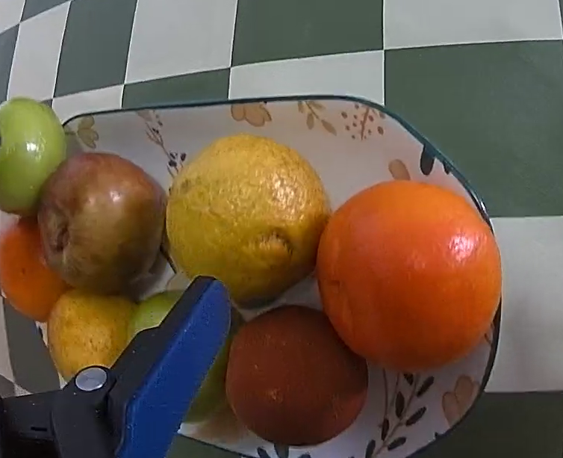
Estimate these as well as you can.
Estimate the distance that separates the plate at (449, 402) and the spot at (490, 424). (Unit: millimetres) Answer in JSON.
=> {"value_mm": 37}
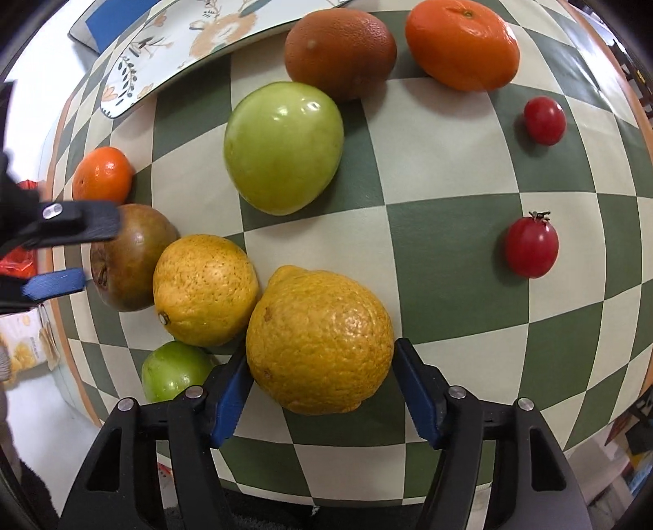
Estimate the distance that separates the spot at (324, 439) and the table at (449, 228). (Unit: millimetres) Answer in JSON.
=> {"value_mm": 143}
